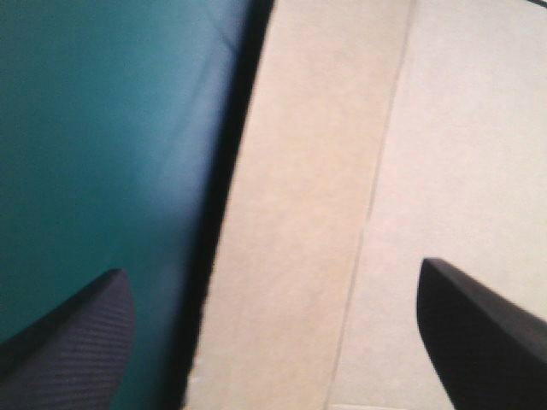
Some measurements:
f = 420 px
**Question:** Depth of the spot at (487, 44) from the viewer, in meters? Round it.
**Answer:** 0.26m

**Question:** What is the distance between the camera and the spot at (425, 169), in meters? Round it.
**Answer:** 0.26m

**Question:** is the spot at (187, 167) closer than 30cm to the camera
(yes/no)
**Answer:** Yes

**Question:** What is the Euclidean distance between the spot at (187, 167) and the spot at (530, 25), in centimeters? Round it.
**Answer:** 24cm

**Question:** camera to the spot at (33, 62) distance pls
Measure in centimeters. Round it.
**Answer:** 19cm

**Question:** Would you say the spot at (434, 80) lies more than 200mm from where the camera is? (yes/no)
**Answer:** Yes

